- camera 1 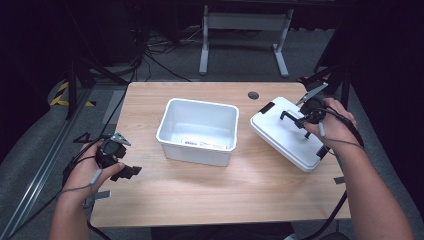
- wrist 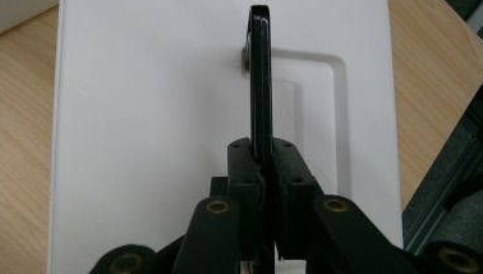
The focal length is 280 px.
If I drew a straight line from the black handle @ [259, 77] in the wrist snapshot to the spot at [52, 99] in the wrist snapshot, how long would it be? Estimated: 211 millimetres.
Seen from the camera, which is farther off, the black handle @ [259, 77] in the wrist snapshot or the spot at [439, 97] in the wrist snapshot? It's the spot at [439, 97] in the wrist snapshot.
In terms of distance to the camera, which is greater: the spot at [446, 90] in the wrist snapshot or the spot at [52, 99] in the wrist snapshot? The spot at [446, 90] in the wrist snapshot, I'd say.
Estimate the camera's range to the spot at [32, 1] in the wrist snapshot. Estimated at 214 millimetres.
